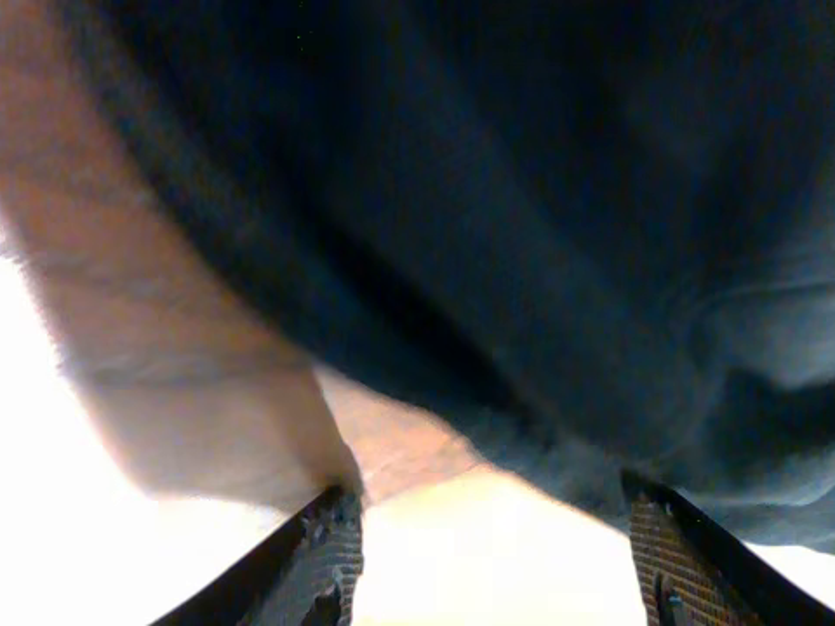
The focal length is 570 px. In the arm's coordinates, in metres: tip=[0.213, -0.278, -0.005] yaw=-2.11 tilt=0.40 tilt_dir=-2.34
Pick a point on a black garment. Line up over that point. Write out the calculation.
Black garment: pixel (644, 226)
Going straight down, the gripper lands at: (473, 477)
Error right in the image ≈ 0.029 m
Error up in the image ≈ 0.044 m
Image right, in the arm's axes = (cos(yaw), sin(yaw)) = (cos(-2.11), sin(-2.11)) = (-0.513, -0.858)
Image up, in the arm's axes = (-sin(yaw), cos(yaw)) = (0.858, -0.513)
Move = error right * image right + error up * image up = 0.029 * (-0.513, -0.858) + 0.044 * (0.858, -0.513) = (0.023, -0.047) m
Goal = tip + move = (0.213, -0.278) + (0.023, -0.047) = (0.236, -0.325) m
Length of the move = sqrt(0.023^2 + (-0.047)^2) = 0.052 m
Already lined up (within 0.02 m)? 0.052 >= 0.02, so no
